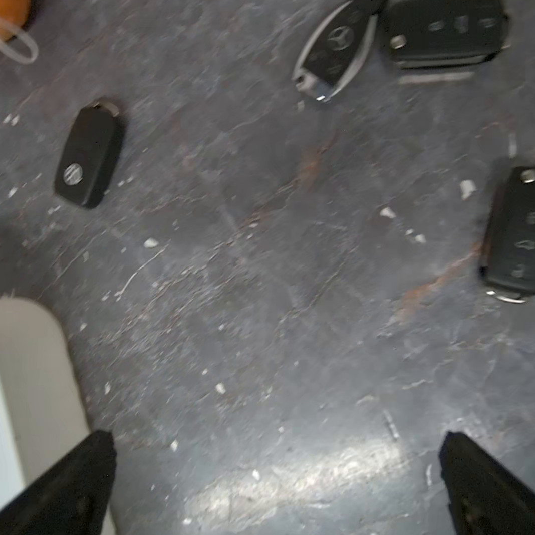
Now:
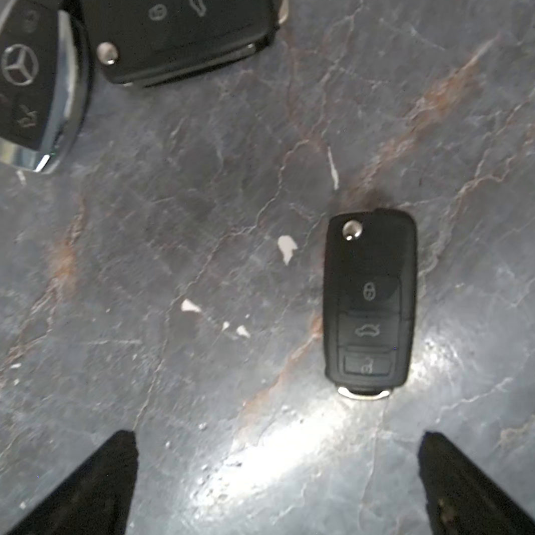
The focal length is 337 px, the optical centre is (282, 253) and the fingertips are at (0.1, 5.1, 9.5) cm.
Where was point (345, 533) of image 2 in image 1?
[460, 414]
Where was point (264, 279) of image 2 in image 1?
[445, 206]
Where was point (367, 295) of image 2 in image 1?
[530, 220]
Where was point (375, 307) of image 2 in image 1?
out of view
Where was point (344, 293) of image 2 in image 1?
[513, 216]
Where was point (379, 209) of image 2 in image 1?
out of view
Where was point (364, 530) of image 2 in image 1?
[476, 417]
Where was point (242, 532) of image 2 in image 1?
[376, 391]
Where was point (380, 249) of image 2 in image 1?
out of view
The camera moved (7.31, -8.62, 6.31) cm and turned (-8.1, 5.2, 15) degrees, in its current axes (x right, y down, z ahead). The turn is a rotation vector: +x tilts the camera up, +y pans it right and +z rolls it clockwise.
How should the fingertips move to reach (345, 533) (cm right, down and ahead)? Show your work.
Match in image 1: (460, 414)
Lens distortion: small
With the camera's turn undone = (460, 414) rotated by (8.1, -5.2, -15) degrees = (442, 311)
Parallax in y = 311 − 533 = -222 px
Pixels from centre = 311 − 253 = 58 px
Depth = (focal length × move down − pixels from centre × move ahead) / parallax = (337 × (-8.62) − 58 × 6.31) / (-222) = (-2904.94 − 365.98) / (-222) = -3270.92 / (-222) = 14.7 cm
Right of the camera ≈ 2.8 cm
Down from the camera ≈ 11.4 cm
From the fingertips = (right, down, depth) − fingertips = (2.8, 11.4, 14.7) − (0.1, 5.1, 9.5) = (2.7, 6.3, 5.2) cm
Would closing now pinch that exact spot? no
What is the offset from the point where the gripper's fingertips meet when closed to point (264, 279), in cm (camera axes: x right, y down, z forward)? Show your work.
Match in image 1: (445, 206)
Lens distortion: small
With the camera's turn undone = (445, 206) rotated by (8.1, -5.2, -15) degrees = (391, 122)
Parallax in y = 122 − 279 = -157 px
Pixels from centre = 122 − 253 = -131 px
Depth = (focal length × move down − pixels from centre × move ahead) / parallax = (337 × (-8.62) − (-131) × 6.31) / (-157) = (-2904.94 − (-826.61)) / (-157) = -2078.33 / (-157) = 13.2 cm
Right of the camera = (x − centre x) × depth / focal length = (264 − 282) × 13.2 / 337 = -0.7 cm
Down from the camera = (y − centre y) × depth / focal length = (279 − 253) × 13.2 / 337 = 1.0 cm
From the fingertips = (right, down, depth) − fingertips = (-0.7, 1.0, 13.2) − (0.1, 5.1, 9.5) = (-0.8, -4.1, 3.7) cm
Would closing now pinch that exact spot? no
